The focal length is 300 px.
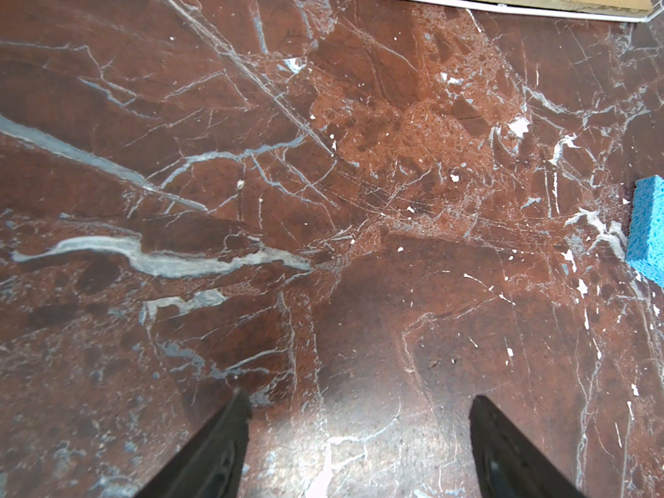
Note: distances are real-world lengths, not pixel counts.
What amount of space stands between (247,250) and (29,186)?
0.318 feet

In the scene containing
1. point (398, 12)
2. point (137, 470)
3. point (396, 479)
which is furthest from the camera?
point (398, 12)

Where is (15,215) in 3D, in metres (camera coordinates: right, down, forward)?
(-0.138, -0.014, 0.144)

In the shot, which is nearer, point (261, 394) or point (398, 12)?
point (261, 394)

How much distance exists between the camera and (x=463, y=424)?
173 millimetres

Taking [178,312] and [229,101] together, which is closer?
[178,312]

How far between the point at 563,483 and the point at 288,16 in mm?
236

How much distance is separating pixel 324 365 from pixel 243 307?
5.1 centimetres

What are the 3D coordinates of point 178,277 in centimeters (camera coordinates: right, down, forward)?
(-7.4, 1.3, 15.4)

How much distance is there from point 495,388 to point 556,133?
0.195 meters

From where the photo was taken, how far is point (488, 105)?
0.214 metres

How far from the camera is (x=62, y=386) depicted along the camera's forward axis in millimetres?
138

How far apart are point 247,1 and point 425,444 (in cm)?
26.7

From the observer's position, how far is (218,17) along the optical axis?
0.179 meters

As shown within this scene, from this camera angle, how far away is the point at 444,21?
0.712 feet

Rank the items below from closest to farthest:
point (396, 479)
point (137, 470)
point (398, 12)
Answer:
point (137, 470) < point (396, 479) < point (398, 12)

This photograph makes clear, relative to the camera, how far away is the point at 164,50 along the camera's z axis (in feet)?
0.555

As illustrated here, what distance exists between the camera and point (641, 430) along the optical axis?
20.1 centimetres

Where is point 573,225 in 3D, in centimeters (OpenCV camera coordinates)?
(18.9, -1.7, 21.6)

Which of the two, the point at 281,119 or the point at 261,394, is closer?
the point at 261,394

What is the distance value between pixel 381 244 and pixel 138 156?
0.443ft

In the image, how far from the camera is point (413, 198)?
0.189 meters

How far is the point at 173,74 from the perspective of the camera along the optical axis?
168 mm
